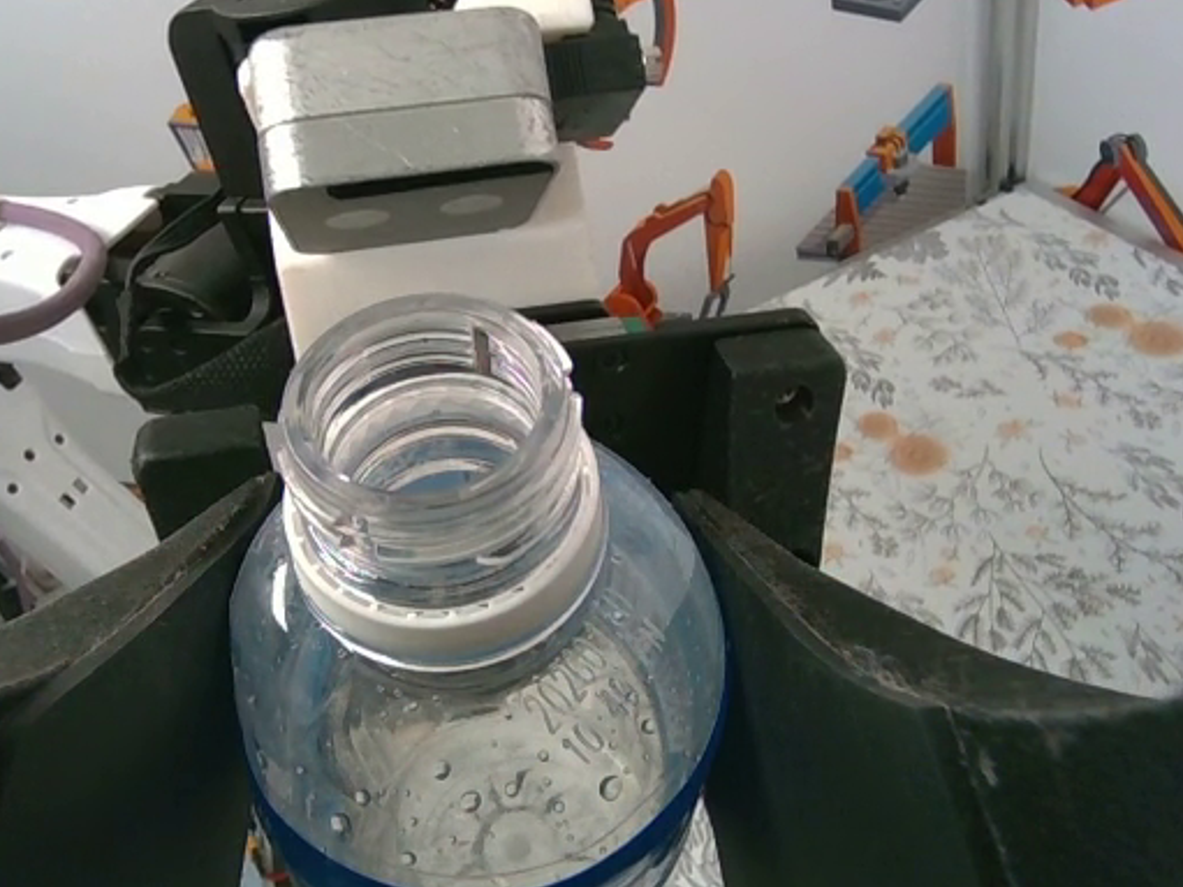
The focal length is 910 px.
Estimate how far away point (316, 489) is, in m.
0.092
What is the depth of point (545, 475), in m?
0.093
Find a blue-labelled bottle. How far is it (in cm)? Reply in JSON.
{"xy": [480, 635], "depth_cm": 9.5}
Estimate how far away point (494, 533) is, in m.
0.092
